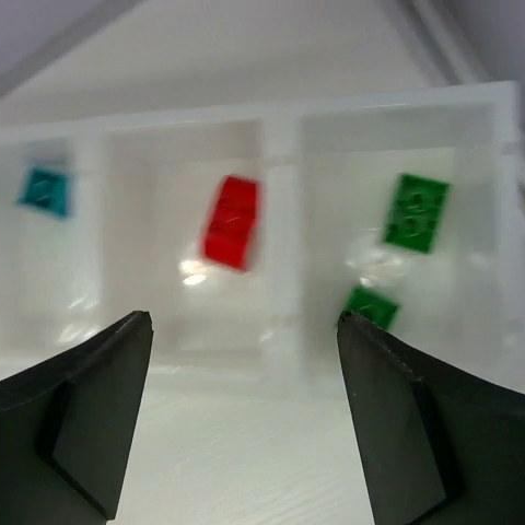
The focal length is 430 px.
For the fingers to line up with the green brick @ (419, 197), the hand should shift 11.9 cm right.
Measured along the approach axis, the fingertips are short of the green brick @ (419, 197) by 14.2 cm.
